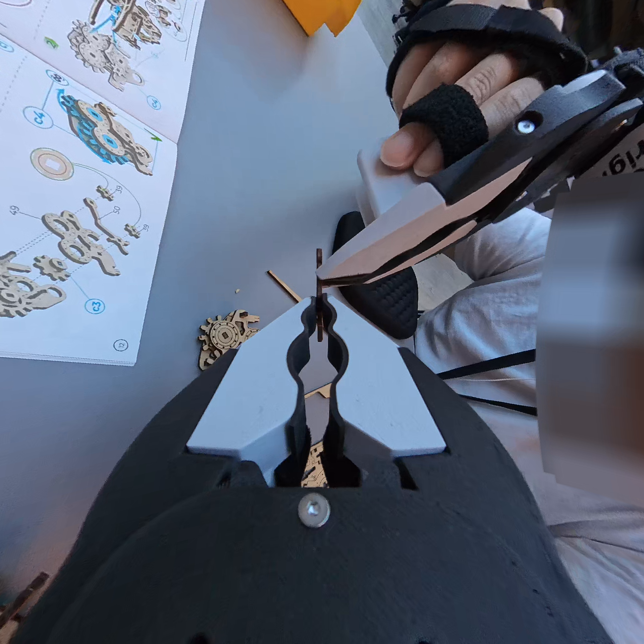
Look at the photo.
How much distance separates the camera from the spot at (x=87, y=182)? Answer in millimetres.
142 millimetres.
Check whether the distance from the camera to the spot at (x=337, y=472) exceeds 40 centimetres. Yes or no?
No.
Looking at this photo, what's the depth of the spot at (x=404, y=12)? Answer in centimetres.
328.4 centimetres.
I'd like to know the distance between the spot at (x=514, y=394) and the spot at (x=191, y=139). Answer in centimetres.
46.0 centimetres.
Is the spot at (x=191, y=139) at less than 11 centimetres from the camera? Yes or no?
No.
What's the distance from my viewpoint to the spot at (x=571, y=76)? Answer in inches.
4.6 inches.
